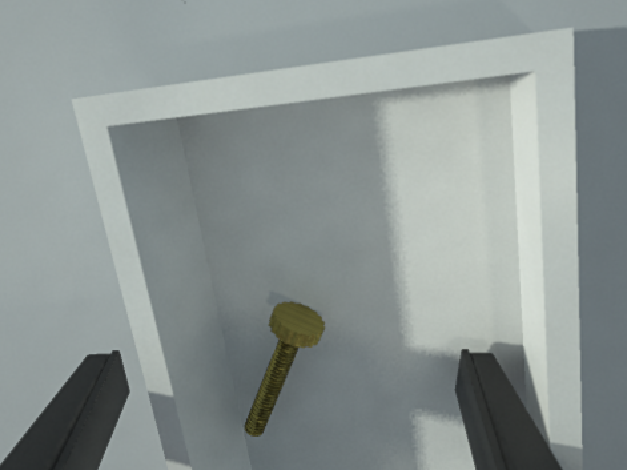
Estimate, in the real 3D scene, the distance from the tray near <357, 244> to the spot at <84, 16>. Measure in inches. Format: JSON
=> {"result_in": 3.6}
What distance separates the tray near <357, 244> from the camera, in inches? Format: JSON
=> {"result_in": 5.4}
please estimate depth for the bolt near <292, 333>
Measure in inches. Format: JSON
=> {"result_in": 5.3}
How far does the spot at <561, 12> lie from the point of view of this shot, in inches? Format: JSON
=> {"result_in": 4.5}
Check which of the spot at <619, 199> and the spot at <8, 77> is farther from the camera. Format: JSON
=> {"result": "spot at <8, 77>"}
